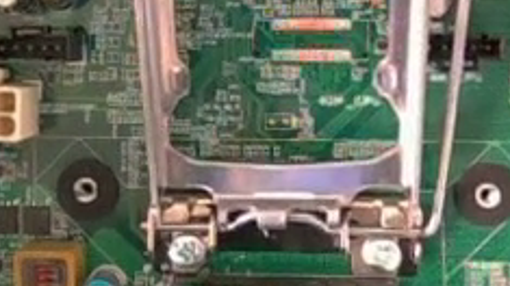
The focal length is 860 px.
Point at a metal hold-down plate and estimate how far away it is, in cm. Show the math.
Pixel: (363, 196)
Edges: (140, 60), (426, 50)
Size in pixels = sqrt((426 - 140)**2 + (60 - 50)**2) = 286 px
Real size ~ 4.7 cm
Distance = focal length * real size / size in pixels = 860 * 4.7 / 286 = 14.1 cm
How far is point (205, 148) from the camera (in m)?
0.163
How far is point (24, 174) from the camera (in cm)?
16.5
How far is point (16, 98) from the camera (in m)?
0.153
